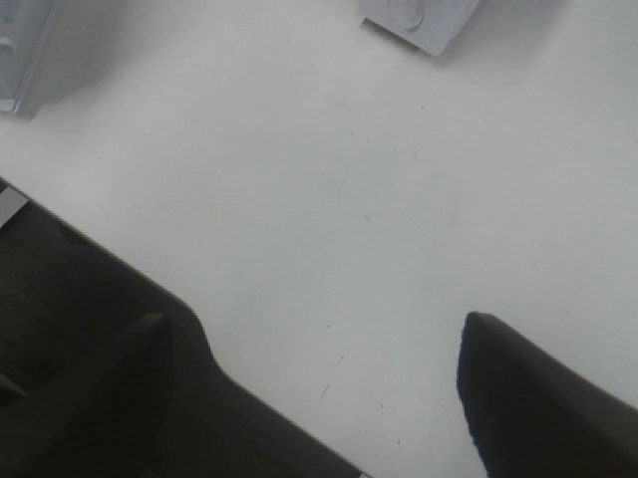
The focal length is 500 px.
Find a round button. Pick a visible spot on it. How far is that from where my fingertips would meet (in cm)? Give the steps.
Where the fingertips would meet: at (319, 349), depth ≈ 12.0 cm
Round button: at (411, 19), depth ≈ 46.0 cm
Forward = object depth − fingertip depth = 46.0 − 12.0 = 34.0 cm
Right of the fingertips ≈ 8.5 cm
Down from the fingertips ≈ -21.6 cm
Distance = √(forward² + right² + down²) = √(34.0² + 8.5² + (-21.6)²) = 41.2 cm
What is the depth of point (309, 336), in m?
0.37
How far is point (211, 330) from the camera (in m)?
0.37
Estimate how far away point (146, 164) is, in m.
0.42
